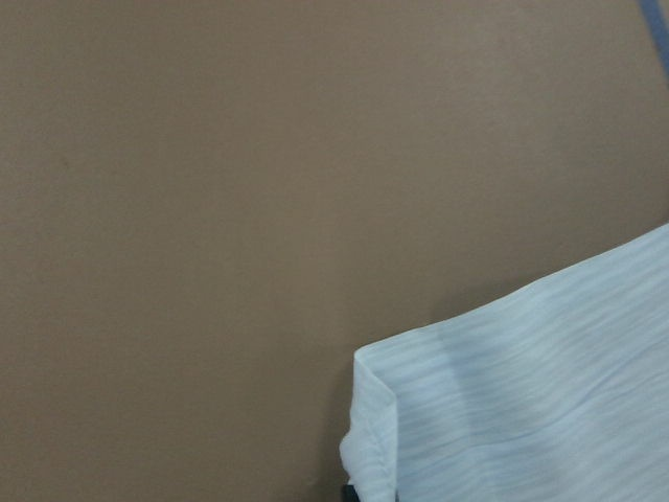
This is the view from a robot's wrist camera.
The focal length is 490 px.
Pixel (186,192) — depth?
207mm.
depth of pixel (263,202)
208mm.
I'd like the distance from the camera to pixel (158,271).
199mm.
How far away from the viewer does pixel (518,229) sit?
212mm.
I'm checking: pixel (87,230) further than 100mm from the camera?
Yes.
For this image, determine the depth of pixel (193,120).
216mm.
